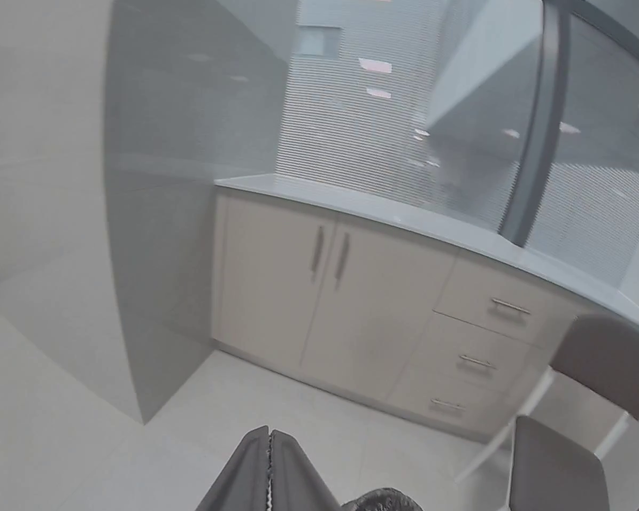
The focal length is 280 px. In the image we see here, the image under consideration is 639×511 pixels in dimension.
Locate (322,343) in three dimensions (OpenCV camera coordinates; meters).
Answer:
(0.016, 0.323, 0.996)

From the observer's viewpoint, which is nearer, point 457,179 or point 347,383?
point 347,383

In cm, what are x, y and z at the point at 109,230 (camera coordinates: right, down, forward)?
(-42.8, -6.5, 47.1)

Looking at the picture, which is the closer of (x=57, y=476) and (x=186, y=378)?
(x=57, y=476)

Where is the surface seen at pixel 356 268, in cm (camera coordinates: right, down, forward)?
(11.7, 4.0, 88.0)

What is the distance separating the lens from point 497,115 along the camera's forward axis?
3.532ft

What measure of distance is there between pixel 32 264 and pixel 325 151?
1.285m

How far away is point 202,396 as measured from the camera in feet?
3.066

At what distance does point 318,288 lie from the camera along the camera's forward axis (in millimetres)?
929

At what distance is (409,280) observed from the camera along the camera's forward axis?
33.66 inches

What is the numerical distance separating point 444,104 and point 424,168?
0.971 ft

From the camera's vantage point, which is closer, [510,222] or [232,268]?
[232,268]

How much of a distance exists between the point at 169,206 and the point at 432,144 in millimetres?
1105

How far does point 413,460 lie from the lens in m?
0.901

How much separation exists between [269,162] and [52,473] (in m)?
1.500

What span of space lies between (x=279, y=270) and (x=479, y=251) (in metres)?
0.628

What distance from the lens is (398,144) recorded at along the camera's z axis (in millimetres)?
1232

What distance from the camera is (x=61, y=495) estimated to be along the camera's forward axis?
38.6 cm

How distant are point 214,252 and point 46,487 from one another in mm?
994

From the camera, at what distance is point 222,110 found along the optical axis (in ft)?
2.546

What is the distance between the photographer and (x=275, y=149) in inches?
51.44
